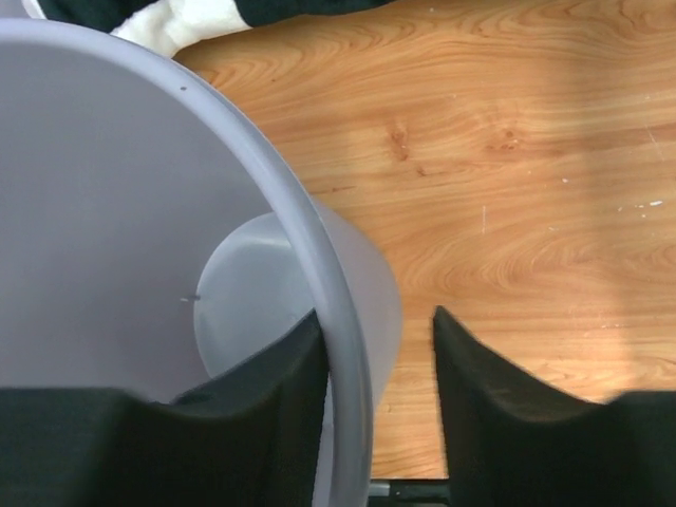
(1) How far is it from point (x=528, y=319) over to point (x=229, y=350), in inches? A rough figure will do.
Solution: around 9 inches
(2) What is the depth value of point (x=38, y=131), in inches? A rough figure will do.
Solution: around 7 inches
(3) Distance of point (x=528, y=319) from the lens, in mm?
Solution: around 355 millimetres
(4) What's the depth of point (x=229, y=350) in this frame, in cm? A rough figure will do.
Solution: around 26 centimetres
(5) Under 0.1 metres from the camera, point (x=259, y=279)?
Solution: nope
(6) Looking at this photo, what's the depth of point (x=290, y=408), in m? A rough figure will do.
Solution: around 0.09 metres
